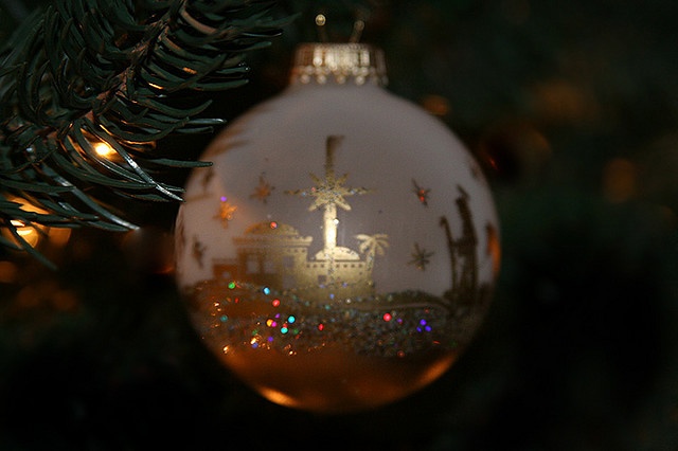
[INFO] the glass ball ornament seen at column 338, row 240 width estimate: 64 millimeters
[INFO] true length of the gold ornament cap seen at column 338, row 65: 20 millimeters
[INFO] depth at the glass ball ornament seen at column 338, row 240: 258 millimeters
